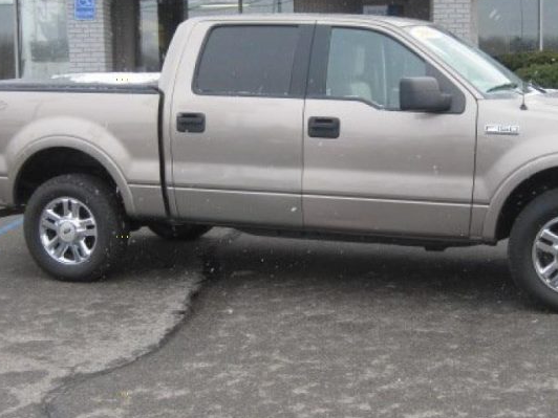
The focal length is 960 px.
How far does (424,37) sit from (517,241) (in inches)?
61.7

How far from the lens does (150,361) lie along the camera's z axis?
5.35 m

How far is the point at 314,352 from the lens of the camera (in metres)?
5.46

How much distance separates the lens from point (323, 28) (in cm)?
665

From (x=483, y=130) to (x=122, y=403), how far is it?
2.86 metres

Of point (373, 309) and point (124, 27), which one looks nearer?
point (373, 309)

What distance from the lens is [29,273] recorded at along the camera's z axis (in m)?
7.56

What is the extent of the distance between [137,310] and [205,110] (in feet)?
4.77

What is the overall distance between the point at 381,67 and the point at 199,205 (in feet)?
5.28

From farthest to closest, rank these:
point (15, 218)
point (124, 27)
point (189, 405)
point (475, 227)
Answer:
point (124, 27) > point (15, 218) > point (475, 227) > point (189, 405)

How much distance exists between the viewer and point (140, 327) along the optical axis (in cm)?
603

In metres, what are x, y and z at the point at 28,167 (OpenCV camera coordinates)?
(-1.89, -0.32, 7.33)

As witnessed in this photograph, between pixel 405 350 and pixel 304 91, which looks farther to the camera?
pixel 304 91

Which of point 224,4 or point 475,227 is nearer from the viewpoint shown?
point 475,227

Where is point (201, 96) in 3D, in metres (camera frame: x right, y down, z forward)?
(-0.54, -0.79, 6.75)

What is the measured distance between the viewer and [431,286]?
22.8 ft

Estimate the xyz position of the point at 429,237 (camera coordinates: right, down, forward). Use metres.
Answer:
(1.00, 0.19, 6.29)

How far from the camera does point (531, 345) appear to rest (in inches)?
216

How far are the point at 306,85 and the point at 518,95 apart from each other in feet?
4.73

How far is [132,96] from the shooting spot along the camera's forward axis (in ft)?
22.7

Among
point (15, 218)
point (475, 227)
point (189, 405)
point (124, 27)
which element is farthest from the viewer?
point (124, 27)

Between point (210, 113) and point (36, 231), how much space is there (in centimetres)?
164

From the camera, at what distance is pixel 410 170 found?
6.21 m
